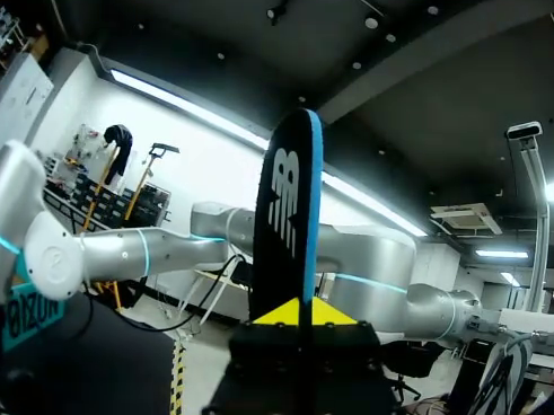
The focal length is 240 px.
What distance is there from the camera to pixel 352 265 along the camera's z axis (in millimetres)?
323

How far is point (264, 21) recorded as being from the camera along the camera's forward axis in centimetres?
192.3

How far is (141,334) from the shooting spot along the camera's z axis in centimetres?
66.8

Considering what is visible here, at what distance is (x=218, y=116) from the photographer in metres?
2.739

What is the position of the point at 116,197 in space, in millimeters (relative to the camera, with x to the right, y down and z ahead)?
(-1863, -124, 2296)

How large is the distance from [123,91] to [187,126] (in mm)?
1296

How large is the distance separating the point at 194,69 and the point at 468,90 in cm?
333.8

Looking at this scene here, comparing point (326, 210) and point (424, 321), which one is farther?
point (326, 210)

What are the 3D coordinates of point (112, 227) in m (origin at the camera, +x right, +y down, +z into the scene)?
(-1.908, 0.206, 2.250)

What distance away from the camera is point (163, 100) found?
9.426 feet

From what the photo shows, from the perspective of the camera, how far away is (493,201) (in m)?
2.551

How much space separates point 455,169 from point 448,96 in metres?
1.412

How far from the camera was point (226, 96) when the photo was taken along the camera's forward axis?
2864mm

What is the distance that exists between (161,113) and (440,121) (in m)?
3.596

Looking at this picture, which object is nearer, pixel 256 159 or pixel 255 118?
pixel 255 118

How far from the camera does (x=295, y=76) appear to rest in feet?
8.463

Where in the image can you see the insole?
(289,209)
